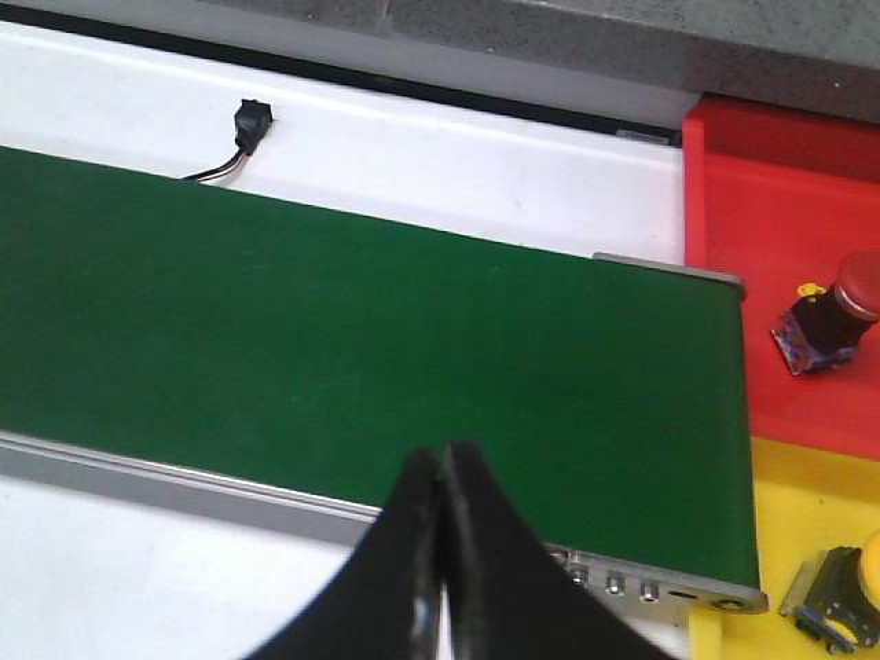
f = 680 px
**Along the gripper's pointing direction, would the yellow plastic tray at (817, 498) lie beyond a 90 mm advance?
(a) No (b) Yes**
(b) Yes

**I need to know whether the red button at (860, 268) is less than 600 mm from the hand's fingertips.
(a) No (b) Yes**
(b) Yes

**how far sideways is the yellow plastic tray at (817, 498) from the tool tip
(a) 196 mm left (b) 196 mm right**
(b) 196 mm right

